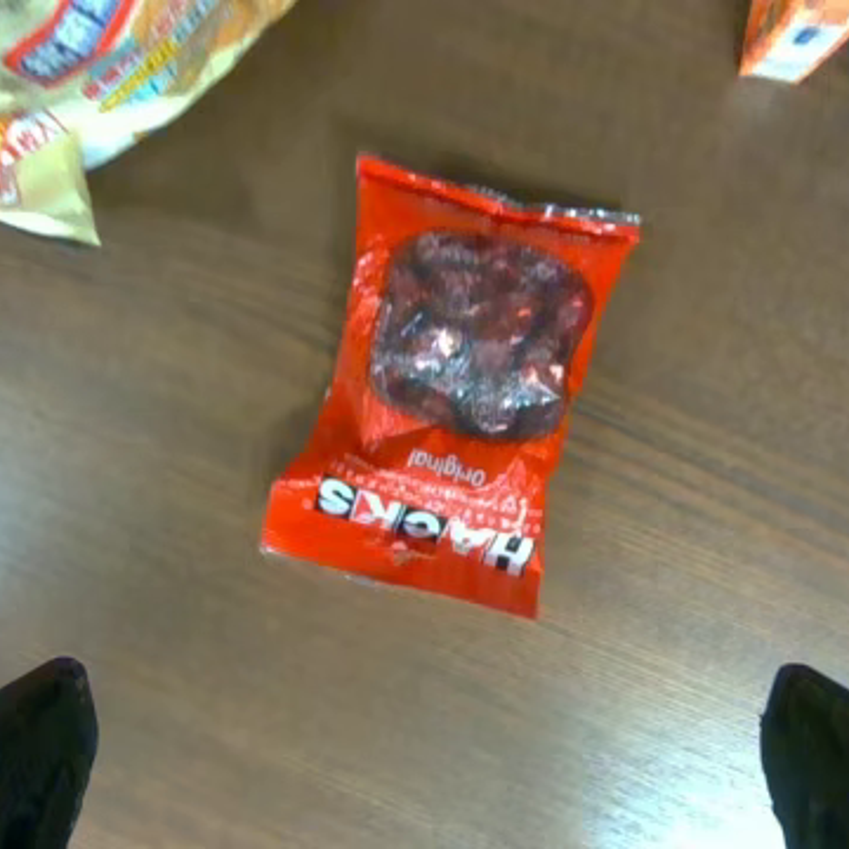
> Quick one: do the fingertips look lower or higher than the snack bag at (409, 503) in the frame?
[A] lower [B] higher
A
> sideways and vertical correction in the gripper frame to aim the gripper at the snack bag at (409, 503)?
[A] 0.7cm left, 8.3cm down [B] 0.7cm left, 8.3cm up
A
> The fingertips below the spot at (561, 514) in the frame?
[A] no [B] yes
B
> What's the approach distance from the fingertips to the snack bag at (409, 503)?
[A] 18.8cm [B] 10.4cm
A
